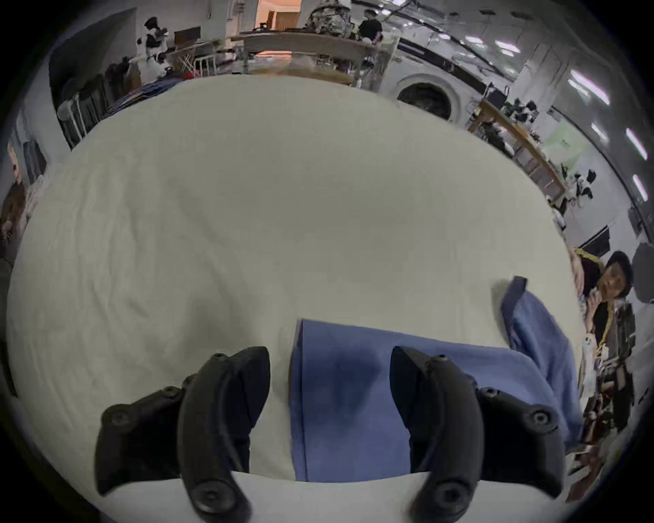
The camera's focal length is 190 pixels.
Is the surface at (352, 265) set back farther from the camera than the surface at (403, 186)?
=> Nope.
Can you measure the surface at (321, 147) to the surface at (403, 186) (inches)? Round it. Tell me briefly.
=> Best guess: 5 inches.
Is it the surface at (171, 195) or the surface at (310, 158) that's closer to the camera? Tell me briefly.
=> The surface at (171, 195) sits closer.
